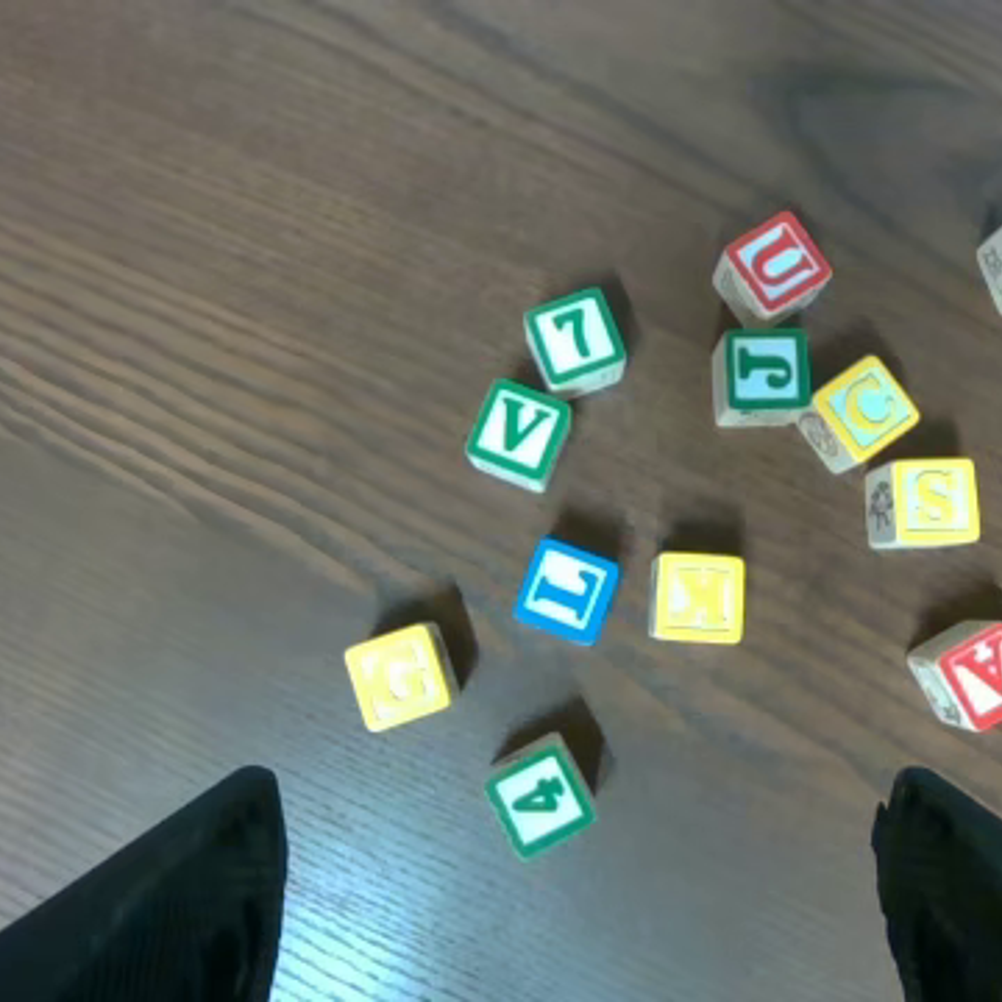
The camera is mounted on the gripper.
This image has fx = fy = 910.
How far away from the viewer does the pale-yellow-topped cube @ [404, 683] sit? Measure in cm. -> 31.1cm.
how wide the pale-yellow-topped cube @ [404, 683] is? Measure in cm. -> 3.3cm.
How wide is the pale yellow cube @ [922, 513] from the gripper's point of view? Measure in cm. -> 3.7cm.
